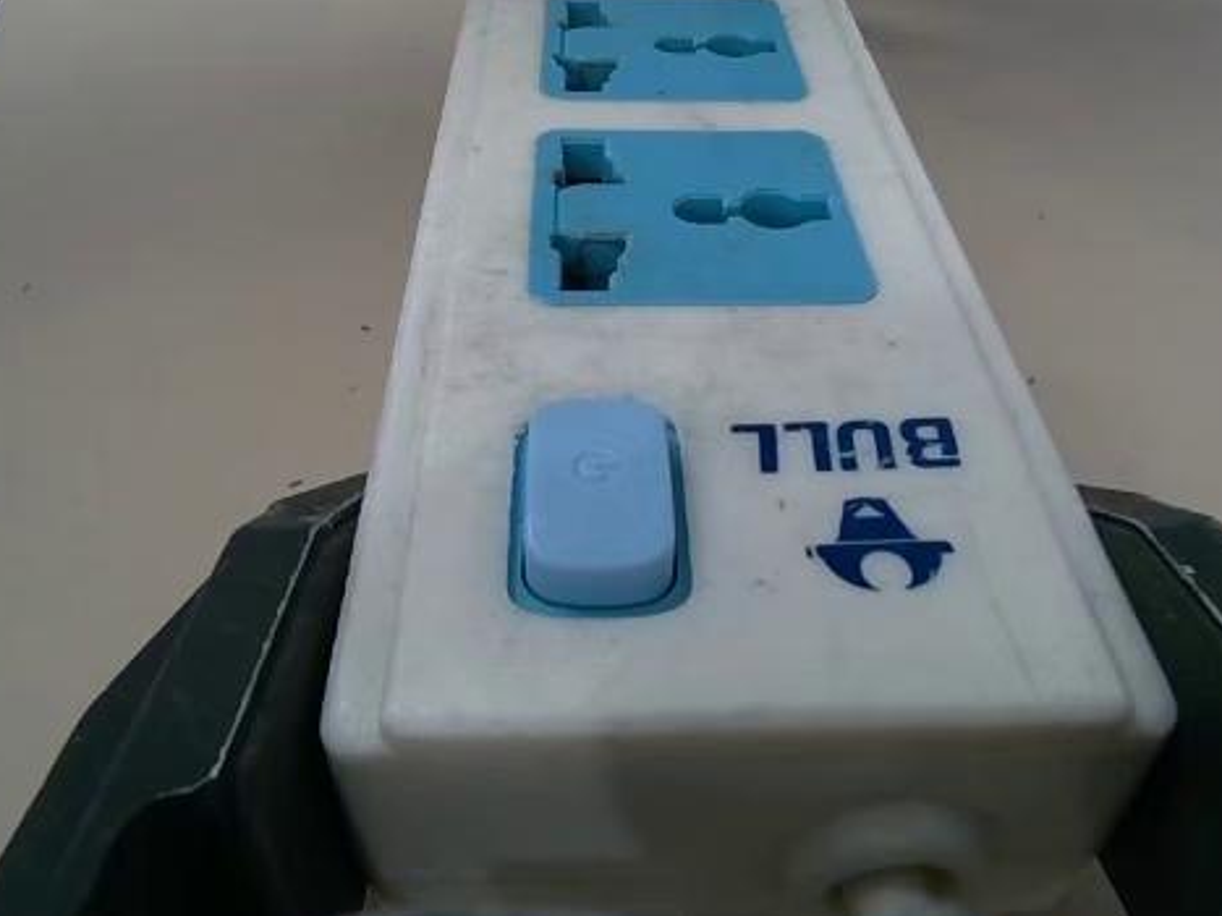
Question: What distance separates the switch from the camera? Reply in plain English.
Answer: From where the picture was taken, the switch is about 6.8 cm away.

Question: Looking at the picture, what's the actual width of the switch? Reply in plain English.
Answer: The physical width of the switch comes out to 1.0 cm.

Question: i need the depth for the power strip
Reply in plain English.
Answer: In this image, the depth of the power strip is roughly 6.6 cm.

